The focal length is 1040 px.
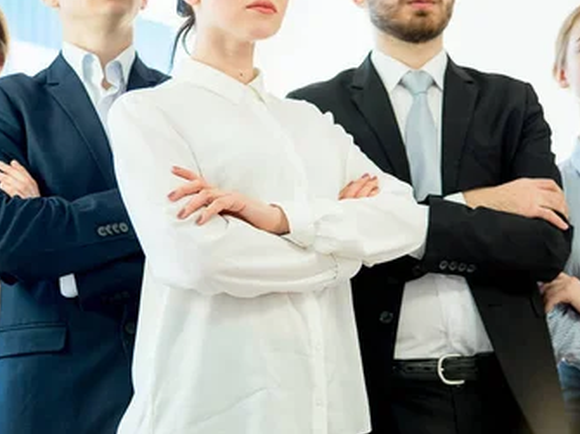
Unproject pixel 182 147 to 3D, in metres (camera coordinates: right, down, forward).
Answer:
(-0.18, -0.11, 1.71)

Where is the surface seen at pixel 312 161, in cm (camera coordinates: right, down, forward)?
(4, -10, 184)

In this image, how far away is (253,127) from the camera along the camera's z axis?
1.78 metres

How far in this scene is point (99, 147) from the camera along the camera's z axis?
2.03m

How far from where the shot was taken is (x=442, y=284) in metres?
2.06

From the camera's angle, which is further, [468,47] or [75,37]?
[468,47]

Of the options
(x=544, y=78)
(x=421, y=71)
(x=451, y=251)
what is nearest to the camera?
(x=451, y=251)

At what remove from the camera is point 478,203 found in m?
2.06

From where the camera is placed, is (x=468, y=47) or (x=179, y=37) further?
(x=468, y=47)

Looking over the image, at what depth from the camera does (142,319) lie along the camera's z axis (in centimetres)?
168

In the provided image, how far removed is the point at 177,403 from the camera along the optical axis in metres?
1.56

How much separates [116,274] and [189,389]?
1.19 feet

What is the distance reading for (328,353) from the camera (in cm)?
166

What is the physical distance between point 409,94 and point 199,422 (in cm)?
104

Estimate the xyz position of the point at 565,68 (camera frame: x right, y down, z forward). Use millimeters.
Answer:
(778, -421, 2952)

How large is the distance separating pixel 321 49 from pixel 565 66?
4.73 m

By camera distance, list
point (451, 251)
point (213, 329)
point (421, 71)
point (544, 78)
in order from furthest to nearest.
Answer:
point (544, 78) → point (421, 71) → point (451, 251) → point (213, 329)

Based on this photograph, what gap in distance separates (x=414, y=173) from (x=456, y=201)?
19 centimetres

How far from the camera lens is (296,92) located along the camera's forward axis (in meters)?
2.36

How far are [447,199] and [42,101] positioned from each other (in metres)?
0.84

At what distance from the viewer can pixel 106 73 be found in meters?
2.21

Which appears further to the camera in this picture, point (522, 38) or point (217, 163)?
point (522, 38)

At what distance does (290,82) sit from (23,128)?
5.81m
